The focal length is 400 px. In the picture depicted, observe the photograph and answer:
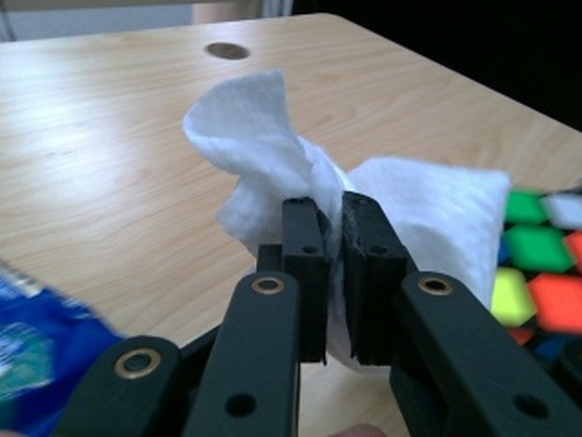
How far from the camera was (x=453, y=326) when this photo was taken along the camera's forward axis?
0.202 feet

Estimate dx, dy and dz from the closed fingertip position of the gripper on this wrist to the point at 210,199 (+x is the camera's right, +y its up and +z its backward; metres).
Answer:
(-0.061, 0.019, -0.142)

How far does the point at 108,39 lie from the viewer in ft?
1.361

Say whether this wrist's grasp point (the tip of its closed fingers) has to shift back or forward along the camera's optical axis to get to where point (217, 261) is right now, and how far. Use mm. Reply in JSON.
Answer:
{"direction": "forward", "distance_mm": 105}

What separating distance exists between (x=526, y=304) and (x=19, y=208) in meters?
0.249

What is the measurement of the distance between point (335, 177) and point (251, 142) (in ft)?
0.084

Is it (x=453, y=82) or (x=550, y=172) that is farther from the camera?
(x=453, y=82)

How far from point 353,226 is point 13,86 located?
1.145 feet

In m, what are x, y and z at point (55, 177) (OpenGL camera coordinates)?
(-0.149, 0.026, -0.245)

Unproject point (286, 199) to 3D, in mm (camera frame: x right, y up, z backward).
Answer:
(-1, 5, -105)

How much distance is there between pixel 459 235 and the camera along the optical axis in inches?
3.76

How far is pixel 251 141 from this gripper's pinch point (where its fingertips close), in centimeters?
3.4

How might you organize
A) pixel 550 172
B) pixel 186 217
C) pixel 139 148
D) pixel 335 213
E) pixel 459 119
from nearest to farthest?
pixel 335 213 → pixel 186 217 → pixel 139 148 → pixel 550 172 → pixel 459 119

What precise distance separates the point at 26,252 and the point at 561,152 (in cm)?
45.2

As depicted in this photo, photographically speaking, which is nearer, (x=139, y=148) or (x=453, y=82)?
(x=139, y=148)

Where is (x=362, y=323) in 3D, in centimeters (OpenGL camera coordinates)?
(1.4, -2.1, -8.0)

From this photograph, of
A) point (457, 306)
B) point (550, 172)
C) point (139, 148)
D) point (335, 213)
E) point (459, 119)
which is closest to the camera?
point (457, 306)

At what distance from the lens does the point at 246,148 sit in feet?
0.346

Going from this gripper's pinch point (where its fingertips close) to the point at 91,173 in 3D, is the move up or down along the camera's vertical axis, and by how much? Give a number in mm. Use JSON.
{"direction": "up", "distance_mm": 35}

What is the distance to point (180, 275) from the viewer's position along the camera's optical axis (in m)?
0.207

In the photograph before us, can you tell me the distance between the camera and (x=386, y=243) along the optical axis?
0.267 feet

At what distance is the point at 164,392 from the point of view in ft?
0.175

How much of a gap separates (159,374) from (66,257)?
0.176 meters

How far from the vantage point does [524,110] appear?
45.2 cm

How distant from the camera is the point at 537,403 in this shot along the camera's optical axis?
4.8cm

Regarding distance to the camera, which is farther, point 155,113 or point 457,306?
point 155,113

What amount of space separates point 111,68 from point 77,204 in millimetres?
194
